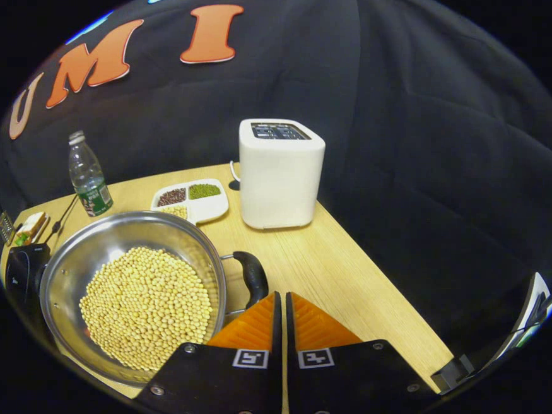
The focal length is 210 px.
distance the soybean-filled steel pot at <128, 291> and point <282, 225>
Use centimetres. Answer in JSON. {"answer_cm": 27.7}
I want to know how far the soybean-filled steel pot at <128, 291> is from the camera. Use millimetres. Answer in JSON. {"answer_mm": 198}
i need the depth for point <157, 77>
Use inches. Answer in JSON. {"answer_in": 15.8}
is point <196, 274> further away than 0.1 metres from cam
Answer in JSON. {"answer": true}
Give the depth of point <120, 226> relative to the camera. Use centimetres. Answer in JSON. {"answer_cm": 24.2}
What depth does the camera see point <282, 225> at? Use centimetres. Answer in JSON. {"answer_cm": 34.4}
